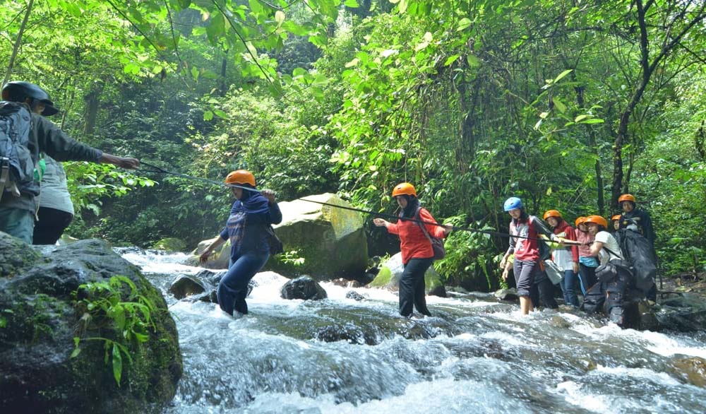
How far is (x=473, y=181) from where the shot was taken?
10.2m

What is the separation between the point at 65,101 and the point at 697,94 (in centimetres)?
2154

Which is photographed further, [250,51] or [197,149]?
[197,149]

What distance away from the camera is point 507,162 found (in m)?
10.1

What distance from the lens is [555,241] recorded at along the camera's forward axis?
5.77 m

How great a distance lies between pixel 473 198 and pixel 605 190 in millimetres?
5580

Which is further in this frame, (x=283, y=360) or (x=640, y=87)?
(x=640, y=87)

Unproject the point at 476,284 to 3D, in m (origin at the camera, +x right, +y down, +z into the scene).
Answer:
(3.05, 1.91, 10.84)

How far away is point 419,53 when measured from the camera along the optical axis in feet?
19.8

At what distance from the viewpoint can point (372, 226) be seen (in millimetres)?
14023

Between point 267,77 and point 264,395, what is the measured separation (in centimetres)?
248

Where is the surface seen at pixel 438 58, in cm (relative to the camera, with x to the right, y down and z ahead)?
(132, -230, 680)

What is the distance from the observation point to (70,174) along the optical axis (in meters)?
6.89

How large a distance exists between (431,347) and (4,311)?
12.7 ft

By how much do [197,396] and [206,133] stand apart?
22.7m

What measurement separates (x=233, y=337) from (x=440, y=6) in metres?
4.63

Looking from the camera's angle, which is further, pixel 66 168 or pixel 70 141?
pixel 66 168

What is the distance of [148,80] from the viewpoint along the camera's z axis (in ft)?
79.2

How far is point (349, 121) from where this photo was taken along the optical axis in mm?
9367

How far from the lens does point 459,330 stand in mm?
5777

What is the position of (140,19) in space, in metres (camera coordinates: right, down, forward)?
(-1.52, -1.34, 3.13)

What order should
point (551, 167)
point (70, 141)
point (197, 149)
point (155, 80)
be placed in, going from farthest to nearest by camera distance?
point (155, 80), point (197, 149), point (551, 167), point (70, 141)

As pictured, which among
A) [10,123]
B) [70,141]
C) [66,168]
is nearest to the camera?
[10,123]
